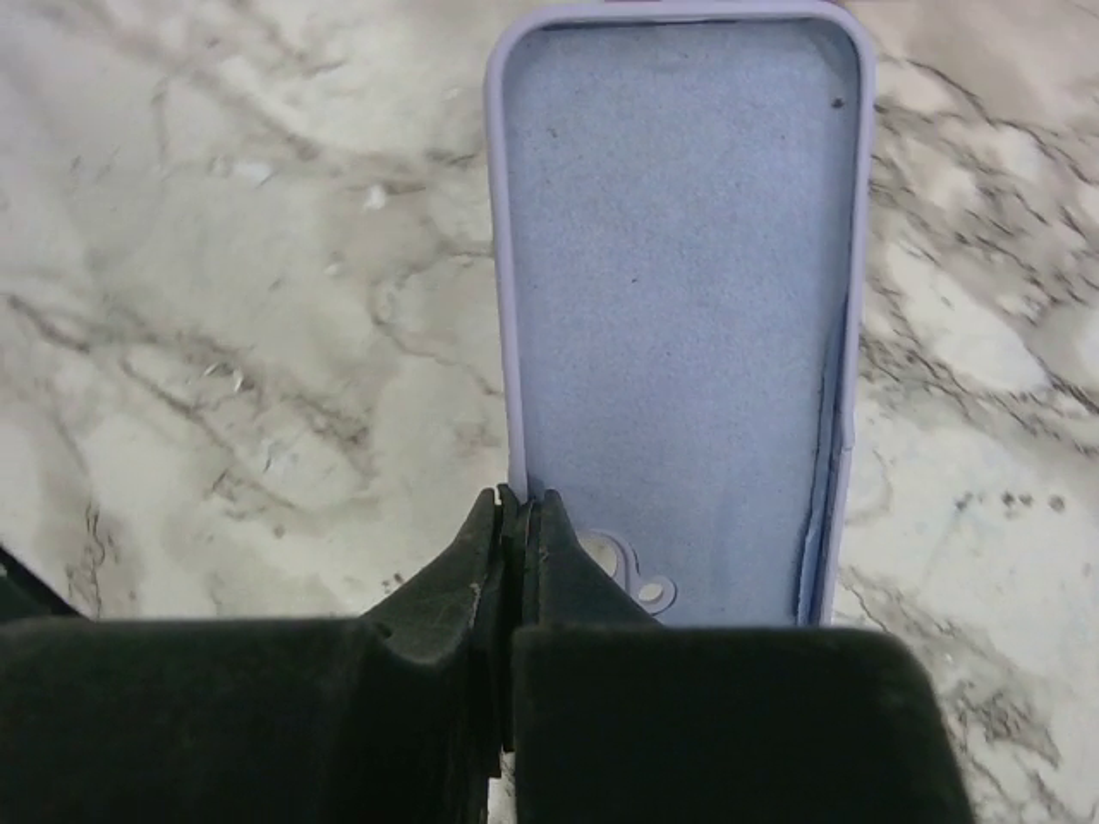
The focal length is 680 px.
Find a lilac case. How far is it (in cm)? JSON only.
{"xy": [680, 145], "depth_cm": 12.5}
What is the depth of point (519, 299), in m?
0.133
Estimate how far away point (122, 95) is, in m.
0.216
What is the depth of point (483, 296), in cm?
22.8
